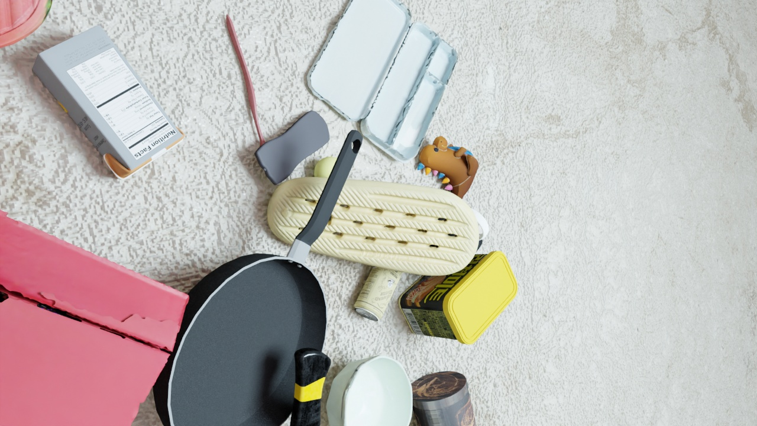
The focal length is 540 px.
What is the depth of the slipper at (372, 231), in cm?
66.4
